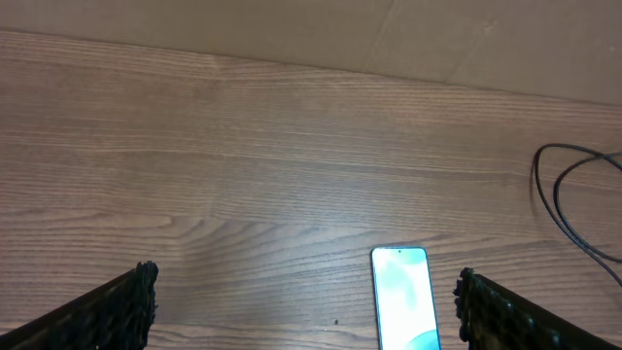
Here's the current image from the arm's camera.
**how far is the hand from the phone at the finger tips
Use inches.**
Distance is 13.5 inches.

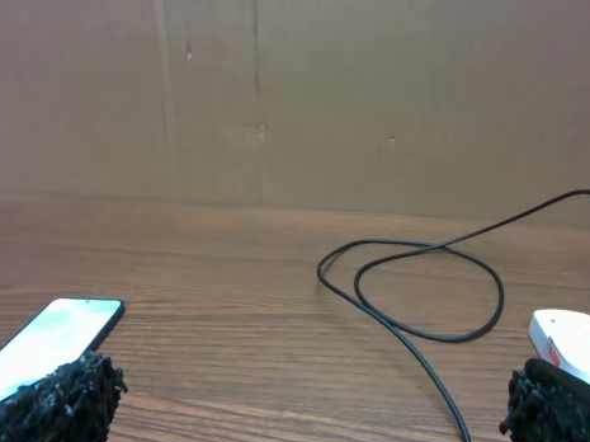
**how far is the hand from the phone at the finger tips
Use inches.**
Distance is 14.2 inches.

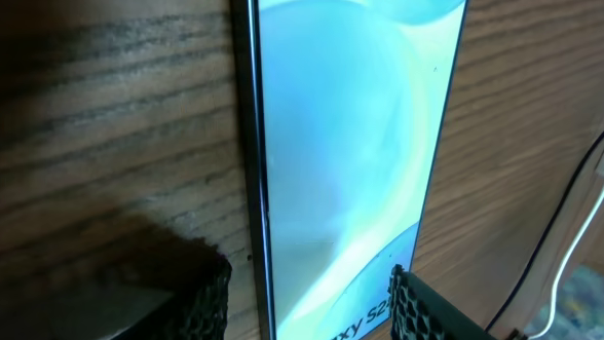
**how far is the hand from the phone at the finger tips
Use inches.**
Distance is 2.6 inches.

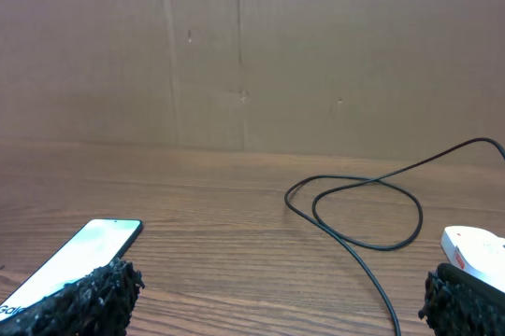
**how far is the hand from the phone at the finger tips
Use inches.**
Distance is 14.3 inches.

